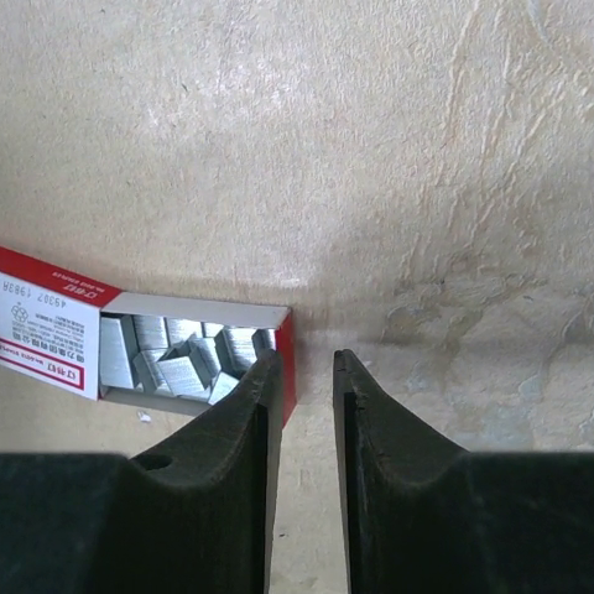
So how far away from us is the box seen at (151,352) in this picture? No need to be exact. Use a full sentence.
Relative to the camera, the box sits at a depth of 0.17 metres.
how far left-right is the box relative to the hand
No need to be exact. Use a full sentence.
The lateral move that lines the hand up with the box is 0.05 metres left.
